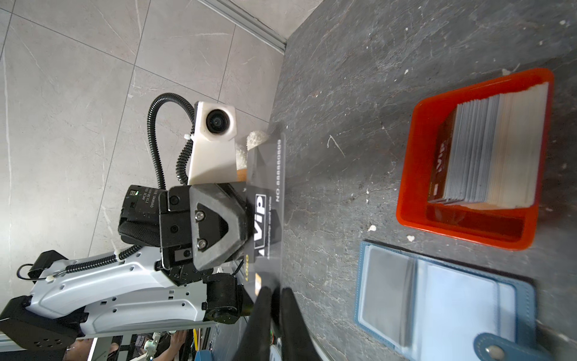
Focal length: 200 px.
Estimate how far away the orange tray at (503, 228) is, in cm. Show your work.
True size ≈ 13.2 cm
Edge pixels: (463, 239), (484, 81)
Apparent size = √((484 − 463)² + (239 − 81)²) = 159 px
Distance from the camera = focal length × true size / apparent size = 200 × 13.2 / 159 = 16.6 cm
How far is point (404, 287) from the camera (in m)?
0.233
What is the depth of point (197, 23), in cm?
67.4
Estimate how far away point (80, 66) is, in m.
0.557
